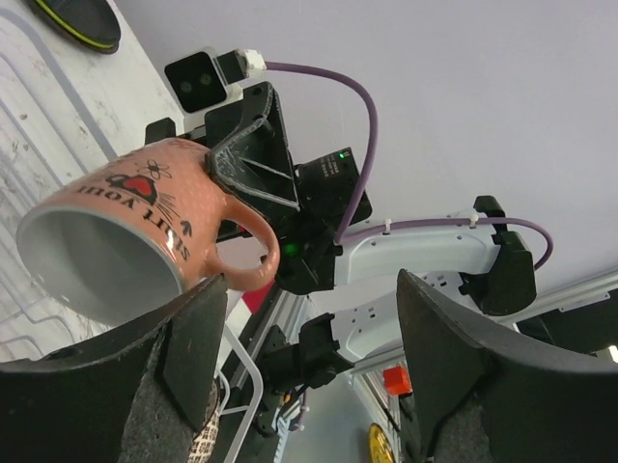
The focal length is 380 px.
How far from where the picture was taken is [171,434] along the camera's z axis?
0.299ft

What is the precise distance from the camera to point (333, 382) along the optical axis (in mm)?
821

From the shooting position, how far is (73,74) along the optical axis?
1.646 ft

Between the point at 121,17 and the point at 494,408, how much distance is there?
0.830 metres

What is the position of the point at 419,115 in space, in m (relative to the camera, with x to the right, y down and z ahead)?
(0.204, -0.229, 0.732)

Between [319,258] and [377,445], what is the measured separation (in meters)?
0.649

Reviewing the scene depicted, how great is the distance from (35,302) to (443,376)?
1.211ft

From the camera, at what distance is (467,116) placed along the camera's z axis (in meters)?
0.720

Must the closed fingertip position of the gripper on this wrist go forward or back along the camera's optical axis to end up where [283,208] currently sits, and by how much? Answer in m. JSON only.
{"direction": "forward", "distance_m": 0.088}

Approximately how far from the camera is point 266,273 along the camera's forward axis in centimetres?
16.8

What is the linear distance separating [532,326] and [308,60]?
0.829m

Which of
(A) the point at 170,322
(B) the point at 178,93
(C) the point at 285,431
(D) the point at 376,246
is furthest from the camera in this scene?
(C) the point at 285,431

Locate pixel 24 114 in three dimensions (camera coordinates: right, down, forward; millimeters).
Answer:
(-315, -129, 407)

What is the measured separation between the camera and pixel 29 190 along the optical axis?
0.374m

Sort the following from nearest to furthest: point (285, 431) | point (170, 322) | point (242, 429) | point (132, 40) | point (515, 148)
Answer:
point (170, 322), point (242, 429), point (285, 431), point (132, 40), point (515, 148)

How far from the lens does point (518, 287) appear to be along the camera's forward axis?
1.386ft

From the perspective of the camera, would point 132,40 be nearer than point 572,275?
Yes

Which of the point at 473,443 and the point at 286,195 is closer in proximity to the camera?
the point at 473,443

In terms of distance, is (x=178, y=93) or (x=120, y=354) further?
(x=178, y=93)

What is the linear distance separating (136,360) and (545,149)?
82.7cm

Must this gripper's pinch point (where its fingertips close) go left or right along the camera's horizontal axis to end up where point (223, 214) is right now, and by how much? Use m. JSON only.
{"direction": "left", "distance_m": 0.043}

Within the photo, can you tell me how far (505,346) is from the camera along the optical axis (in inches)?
2.92

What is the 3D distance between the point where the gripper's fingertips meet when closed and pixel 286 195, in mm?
108

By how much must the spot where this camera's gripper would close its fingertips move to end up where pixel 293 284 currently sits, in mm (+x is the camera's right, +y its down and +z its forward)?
(-20, 33, 233)

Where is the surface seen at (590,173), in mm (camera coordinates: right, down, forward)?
(535, -116, 725)

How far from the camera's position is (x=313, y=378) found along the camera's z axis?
53.7 centimetres

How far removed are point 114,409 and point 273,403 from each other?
21.76 inches
